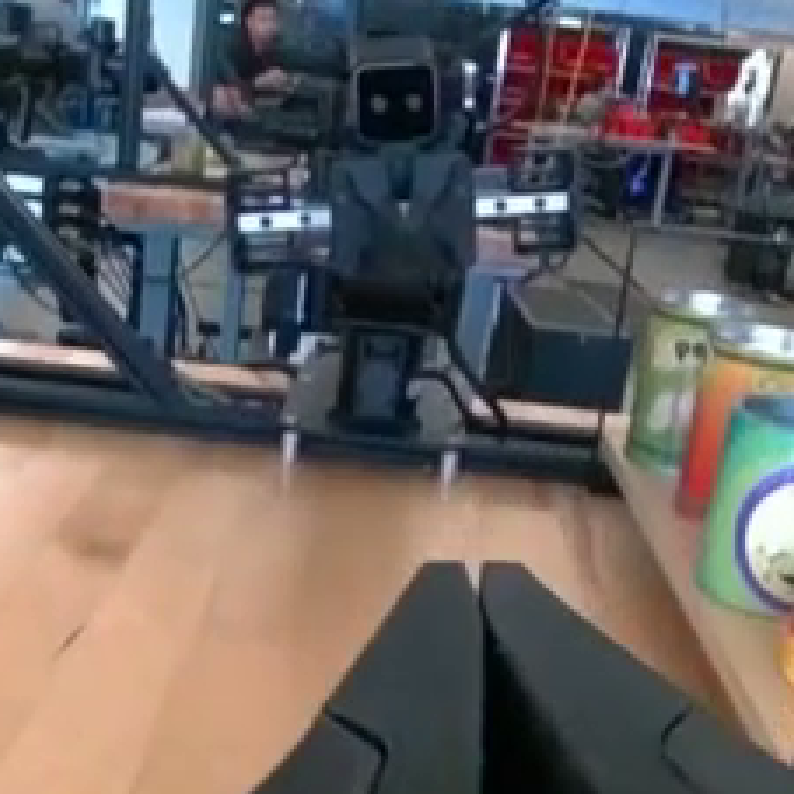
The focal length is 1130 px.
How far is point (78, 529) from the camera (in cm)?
61.5
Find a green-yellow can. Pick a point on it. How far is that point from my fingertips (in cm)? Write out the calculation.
Where the fingertips would meet: pixel (489, 618), depth ≈ 10.9 cm
Green-yellow can: pixel (697, 309), depth ≈ 65.4 cm
Forward = object depth - fingertip depth = 65.4 - 10.9 = 54.5 cm
Right of the fingertips ≈ 17.4 cm
Down from the fingertips ≈ -8.6 cm
Straight-line distance = √(forward² + right² + down²) = √(54.5² + 17.4² + (-8.6)²) = 57.9 cm
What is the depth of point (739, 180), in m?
4.935
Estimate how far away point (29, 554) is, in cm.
57.5
